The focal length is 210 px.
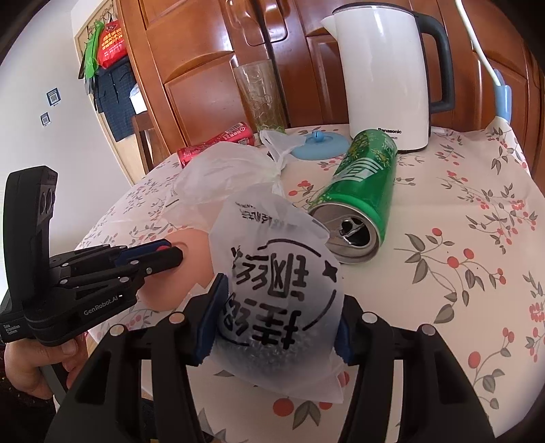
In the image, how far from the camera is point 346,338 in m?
0.068

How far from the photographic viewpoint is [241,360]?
0.261 ft

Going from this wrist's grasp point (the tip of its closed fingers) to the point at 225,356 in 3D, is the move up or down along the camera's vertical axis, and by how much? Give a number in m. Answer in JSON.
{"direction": "down", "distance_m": 0.023}

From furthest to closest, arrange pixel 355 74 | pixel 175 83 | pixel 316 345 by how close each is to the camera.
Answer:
pixel 175 83 → pixel 355 74 → pixel 316 345

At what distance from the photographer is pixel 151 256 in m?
0.151

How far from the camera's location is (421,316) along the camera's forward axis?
9.9cm

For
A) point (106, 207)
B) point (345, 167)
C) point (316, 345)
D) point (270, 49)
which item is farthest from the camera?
point (106, 207)

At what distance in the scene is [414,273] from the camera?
0.405 feet

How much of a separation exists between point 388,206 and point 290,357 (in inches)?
4.33

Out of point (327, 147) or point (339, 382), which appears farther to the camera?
point (327, 147)

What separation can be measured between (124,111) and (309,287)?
5.293 ft

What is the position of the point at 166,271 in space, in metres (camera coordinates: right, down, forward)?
(-0.093, 0.040, 0.171)

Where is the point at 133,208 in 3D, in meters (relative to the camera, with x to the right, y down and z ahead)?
(-0.261, -0.035, 0.341)

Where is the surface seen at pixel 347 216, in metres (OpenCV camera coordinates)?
(0.047, -0.006, 0.121)

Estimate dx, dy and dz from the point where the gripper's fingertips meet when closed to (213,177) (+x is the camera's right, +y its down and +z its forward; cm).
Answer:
(-4.3, -7.4, 2.2)

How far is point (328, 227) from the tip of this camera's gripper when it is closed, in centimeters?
5.3

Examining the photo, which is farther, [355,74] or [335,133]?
[335,133]

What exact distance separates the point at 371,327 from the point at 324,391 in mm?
54

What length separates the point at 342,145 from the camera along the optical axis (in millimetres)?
289

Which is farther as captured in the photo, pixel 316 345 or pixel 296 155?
pixel 296 155

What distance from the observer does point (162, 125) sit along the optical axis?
52.2 cm

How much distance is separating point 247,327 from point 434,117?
50.9cm

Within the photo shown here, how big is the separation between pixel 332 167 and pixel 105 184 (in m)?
2.007

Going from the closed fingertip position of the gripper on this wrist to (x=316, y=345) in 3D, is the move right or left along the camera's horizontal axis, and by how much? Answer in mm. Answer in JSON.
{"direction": "right", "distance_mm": 19}

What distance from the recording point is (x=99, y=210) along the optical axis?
57.10 inches

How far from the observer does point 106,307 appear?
0.089 meters

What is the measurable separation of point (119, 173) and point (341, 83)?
6.558 ft
